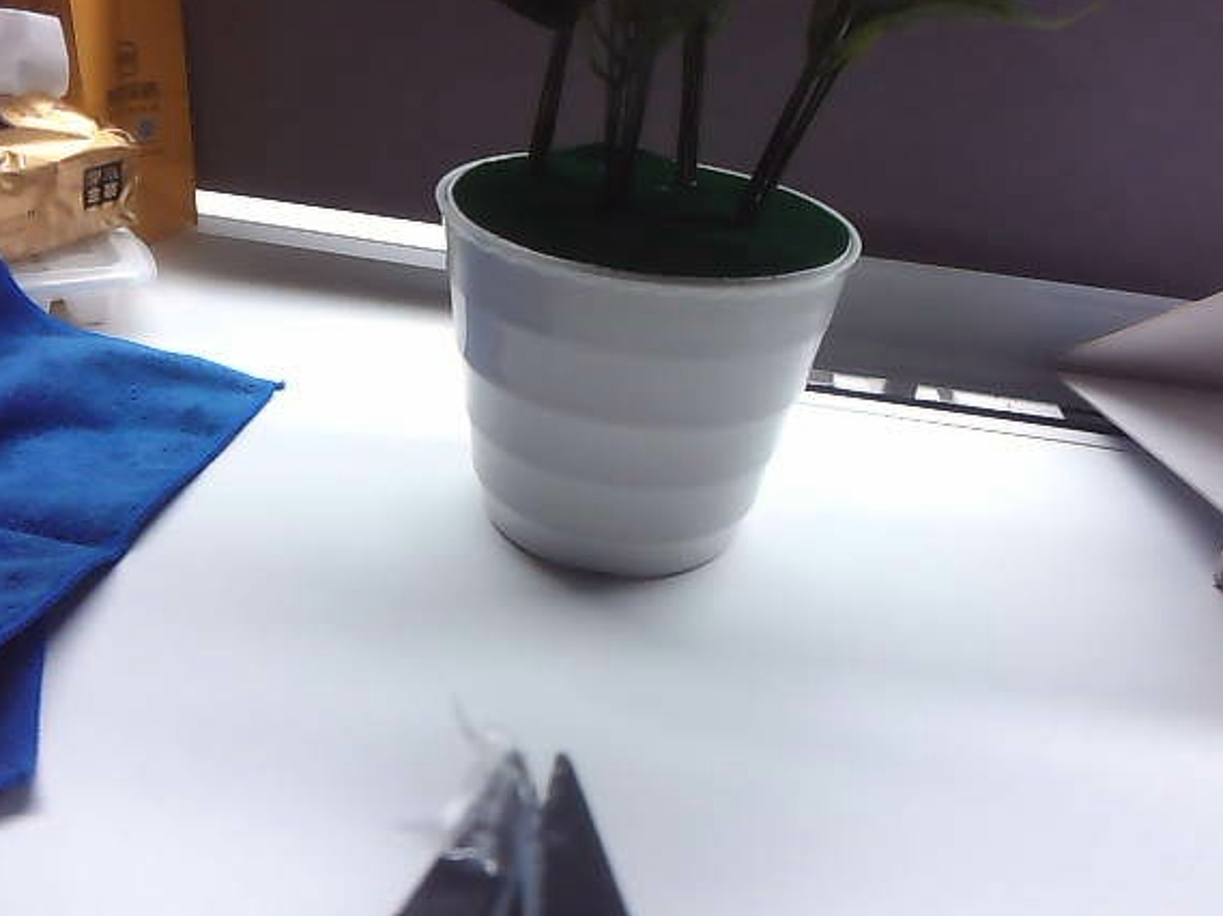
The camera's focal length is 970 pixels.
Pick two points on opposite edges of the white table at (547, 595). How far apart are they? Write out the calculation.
Real size ≈ 45.0 cm
Endpoints: (99, 595), (1219, 595)
Apparent size = 1219 - 99 = 1120 px
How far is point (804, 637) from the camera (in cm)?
37.0
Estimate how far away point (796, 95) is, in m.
0.35
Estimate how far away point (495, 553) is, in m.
0.40
